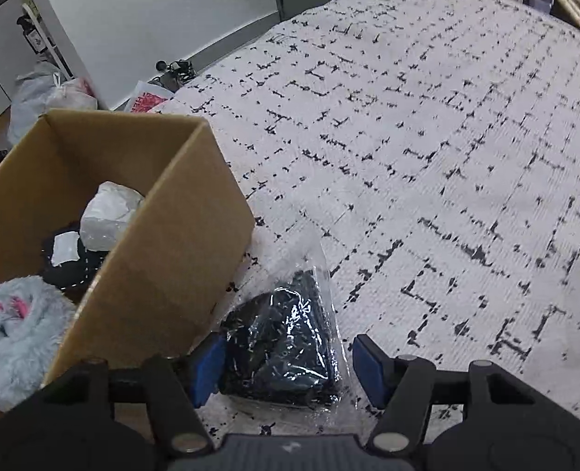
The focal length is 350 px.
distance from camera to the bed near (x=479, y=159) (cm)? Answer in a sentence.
From the lens, the bed near (x=479, y=159) is about 20.7 centimetres away.

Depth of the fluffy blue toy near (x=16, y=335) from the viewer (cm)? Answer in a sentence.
The scene depth at the fluffy blue toy near (x=16, y=335) is 12.7 centimetres.

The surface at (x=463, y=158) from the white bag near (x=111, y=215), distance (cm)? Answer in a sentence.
From the surface at (x=463, y=158) to the white bag near (x=111, y=215) it is 23.2 centimetres.

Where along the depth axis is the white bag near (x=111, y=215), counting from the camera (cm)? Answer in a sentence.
Measured from the camera, the white bag near (x=111, y=215) is 19.2 centimetres away.

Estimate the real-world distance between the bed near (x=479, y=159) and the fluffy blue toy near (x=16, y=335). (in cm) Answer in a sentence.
In the real scene, the bed near (x=479, y=159) and the fluffy blue toy near (x=16, y=335) are separated by 29.7 centimetres, point to point.

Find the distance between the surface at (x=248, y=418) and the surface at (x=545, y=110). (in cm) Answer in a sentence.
A string stretched from the surface at (x=248, y=418) to the surface at (x=545, y=110) would measure 32.5 centimetres.

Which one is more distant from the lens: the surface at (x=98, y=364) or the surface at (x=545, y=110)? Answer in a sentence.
Checking the surface at (x=98, y=364) against the surface at (x=545, y=110), the farther from the camera turns out to be the surface at (x=545, y=110).

